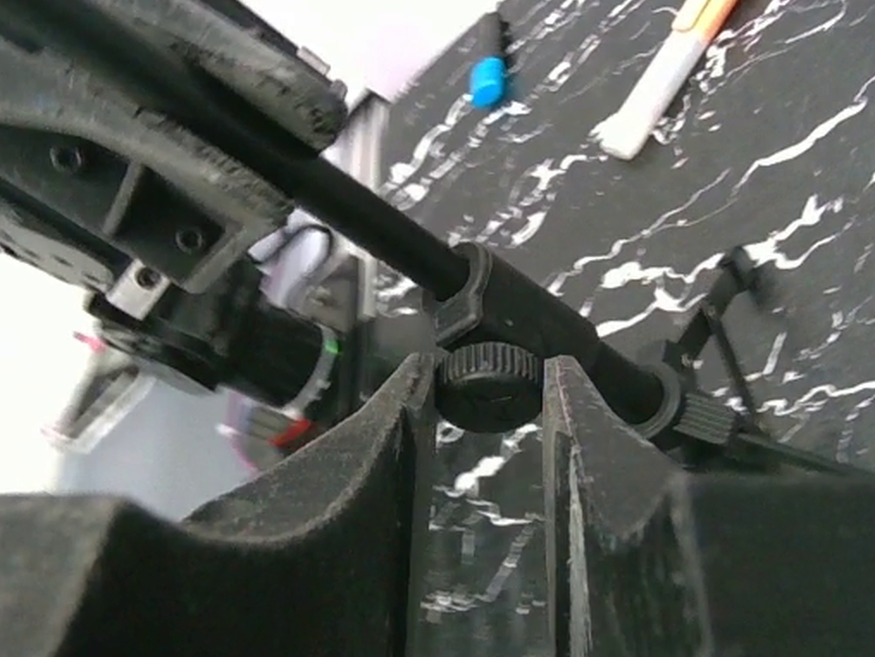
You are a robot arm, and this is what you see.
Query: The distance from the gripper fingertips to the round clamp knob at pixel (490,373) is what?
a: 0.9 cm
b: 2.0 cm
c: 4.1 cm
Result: a
